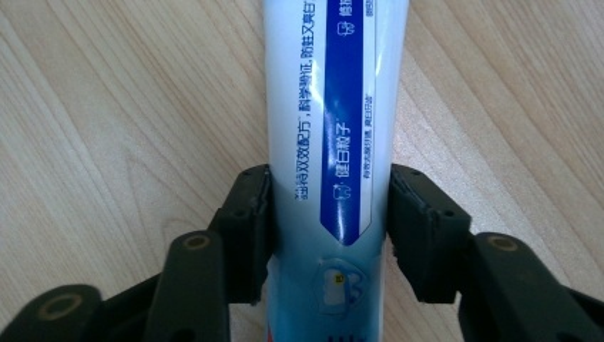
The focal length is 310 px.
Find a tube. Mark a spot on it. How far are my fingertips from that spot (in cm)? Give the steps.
Where the fingertips would meet: pixel (325, 194), depth ~ 11.2 cm
Tube: pixel (334, 39), depth ~ 7.6 cm
Ahead = object depth - fingertip depth = 7.6 - 11.2 = -3.6 cm
Right of the fingertips ~ -0.1 cm
Down from the fingertips ~ -4.1 cm
Straight-line distance = sqrt(ahead**2 + right**2 + down**2) = sqrt((-3.6)**2 + (-0.1)**2 + (-4.1)**2) = 5.5 cm
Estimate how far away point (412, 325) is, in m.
0.12
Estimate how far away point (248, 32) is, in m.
0.12
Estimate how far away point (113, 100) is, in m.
0.12
